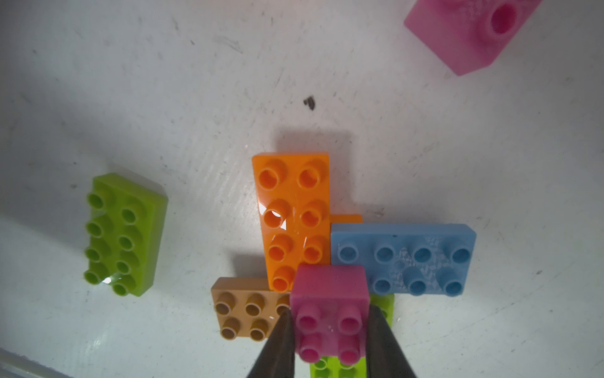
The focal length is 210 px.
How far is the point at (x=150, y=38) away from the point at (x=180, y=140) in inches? 1.6 inches.
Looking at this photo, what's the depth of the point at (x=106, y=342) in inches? 6.1 inches.
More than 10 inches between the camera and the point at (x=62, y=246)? No.
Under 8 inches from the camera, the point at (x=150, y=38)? Yes.
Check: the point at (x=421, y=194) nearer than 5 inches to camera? Yes.
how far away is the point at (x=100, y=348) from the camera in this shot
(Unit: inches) 6.2 inches.
